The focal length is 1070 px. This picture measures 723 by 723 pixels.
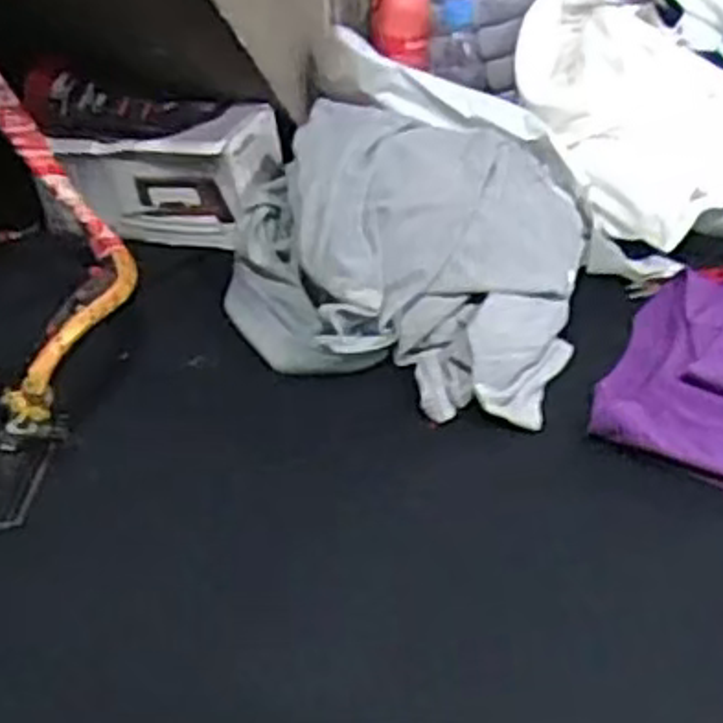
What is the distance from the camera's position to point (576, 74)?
112.5cm

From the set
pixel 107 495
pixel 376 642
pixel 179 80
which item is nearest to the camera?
pixel 376 642

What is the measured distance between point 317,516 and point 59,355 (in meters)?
0.24

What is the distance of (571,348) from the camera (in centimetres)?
95.6

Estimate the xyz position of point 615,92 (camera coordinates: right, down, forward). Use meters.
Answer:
(0.262, -0.276, 1.095)

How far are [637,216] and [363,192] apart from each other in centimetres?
28.3

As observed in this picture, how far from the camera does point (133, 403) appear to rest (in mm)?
952

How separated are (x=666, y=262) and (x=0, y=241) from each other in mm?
703

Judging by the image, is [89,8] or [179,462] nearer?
[179,462]

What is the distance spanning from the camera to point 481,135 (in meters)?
1.05

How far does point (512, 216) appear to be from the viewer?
0.99 m

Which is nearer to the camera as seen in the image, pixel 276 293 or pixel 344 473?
pixel 344 473

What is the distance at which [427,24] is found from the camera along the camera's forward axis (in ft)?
3.78

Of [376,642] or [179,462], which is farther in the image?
[179,462]

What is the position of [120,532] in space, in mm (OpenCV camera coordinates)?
(-190, 136, 865)

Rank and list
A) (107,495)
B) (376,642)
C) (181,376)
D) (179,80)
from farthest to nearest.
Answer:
(179,80) > (181,376) > (107,495) > (376,642)

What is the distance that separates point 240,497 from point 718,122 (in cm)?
58.5

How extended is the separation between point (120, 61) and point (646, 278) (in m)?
0.56

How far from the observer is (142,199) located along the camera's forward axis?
111.2 centimetres

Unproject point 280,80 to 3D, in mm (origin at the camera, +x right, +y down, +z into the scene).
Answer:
(-79, -281, 1093)

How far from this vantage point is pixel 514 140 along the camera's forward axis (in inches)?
41.98

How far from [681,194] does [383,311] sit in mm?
322

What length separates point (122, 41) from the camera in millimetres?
1051
